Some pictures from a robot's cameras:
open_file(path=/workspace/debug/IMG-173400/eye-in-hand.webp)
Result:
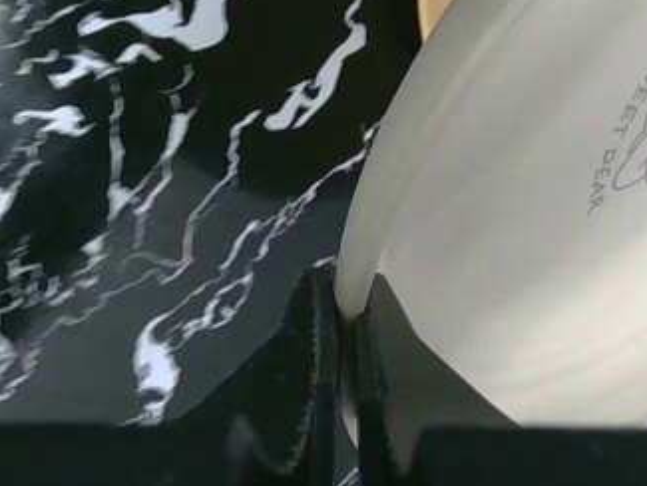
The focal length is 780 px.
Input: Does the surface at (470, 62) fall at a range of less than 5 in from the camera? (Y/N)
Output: Y
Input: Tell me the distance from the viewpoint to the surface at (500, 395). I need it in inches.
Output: 7.7
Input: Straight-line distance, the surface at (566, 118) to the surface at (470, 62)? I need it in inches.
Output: 2.1
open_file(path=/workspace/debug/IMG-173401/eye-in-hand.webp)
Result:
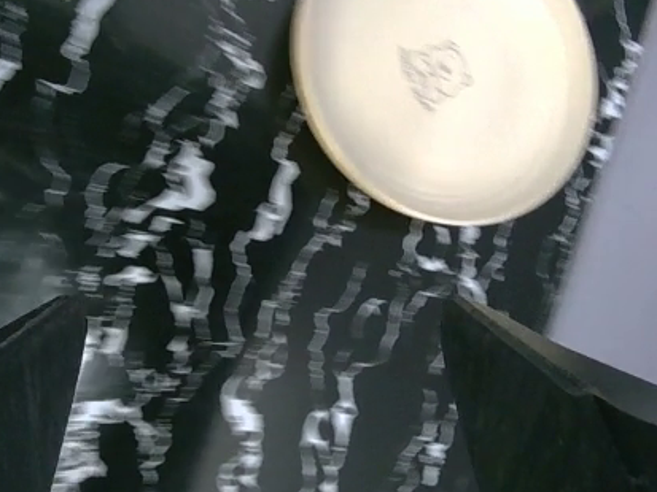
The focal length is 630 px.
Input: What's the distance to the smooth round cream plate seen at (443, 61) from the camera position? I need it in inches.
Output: 15.8
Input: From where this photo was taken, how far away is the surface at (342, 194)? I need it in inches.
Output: 15.4
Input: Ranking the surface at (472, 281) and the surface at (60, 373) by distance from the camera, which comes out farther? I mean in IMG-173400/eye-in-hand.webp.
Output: surface at (60, 373)
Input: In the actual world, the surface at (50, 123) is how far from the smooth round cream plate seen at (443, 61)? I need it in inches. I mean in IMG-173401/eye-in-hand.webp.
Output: 9.6
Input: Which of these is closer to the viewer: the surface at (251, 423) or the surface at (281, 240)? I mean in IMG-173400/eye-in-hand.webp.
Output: surface at (251, 423)
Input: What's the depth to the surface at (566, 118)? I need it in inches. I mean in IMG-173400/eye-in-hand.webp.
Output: 5.7
